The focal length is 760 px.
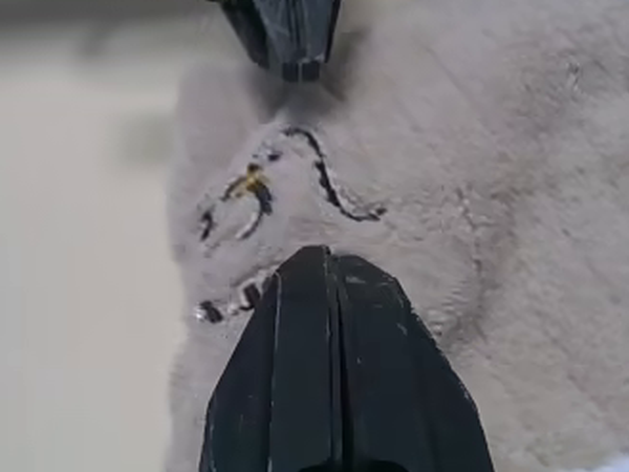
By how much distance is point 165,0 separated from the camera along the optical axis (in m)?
0.332

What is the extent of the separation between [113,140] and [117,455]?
12.2 cm

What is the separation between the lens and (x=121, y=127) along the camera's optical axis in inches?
10.41

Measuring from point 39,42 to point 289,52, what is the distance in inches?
6.51

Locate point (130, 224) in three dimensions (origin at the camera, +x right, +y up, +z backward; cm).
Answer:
(-5.7, 0.3, -23.0)

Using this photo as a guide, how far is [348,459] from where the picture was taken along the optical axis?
3.27 inches

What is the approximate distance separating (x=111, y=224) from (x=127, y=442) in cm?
7.6

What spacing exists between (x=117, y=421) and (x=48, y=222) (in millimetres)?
77

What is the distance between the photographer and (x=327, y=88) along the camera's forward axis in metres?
0.189

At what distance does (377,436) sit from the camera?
3.30 inches

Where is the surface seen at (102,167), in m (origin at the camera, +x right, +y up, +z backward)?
(-0.071, 0.023, -0.248)

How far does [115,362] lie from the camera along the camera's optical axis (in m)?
0.194

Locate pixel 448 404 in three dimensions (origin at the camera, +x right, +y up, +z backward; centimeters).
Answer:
(1.6, -2.0, -9.0)

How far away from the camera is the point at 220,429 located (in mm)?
87

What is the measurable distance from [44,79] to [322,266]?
21.0cm

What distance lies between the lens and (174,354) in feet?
0.640

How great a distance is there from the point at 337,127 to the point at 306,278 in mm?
73

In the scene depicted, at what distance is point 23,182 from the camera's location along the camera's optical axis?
24.3cm
